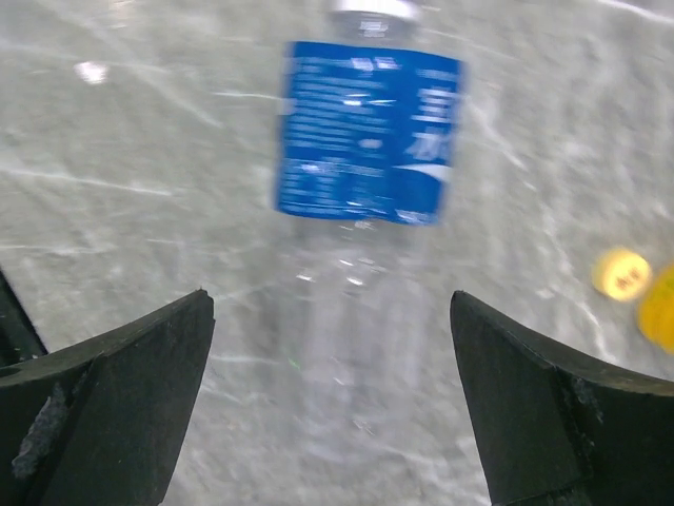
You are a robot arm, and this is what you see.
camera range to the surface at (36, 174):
18.2 cm
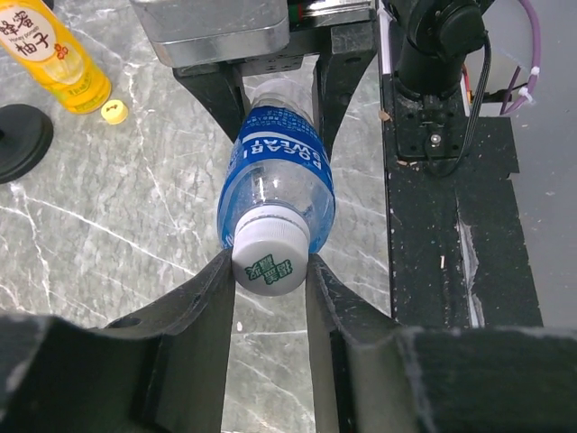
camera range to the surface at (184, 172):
39.5 cm
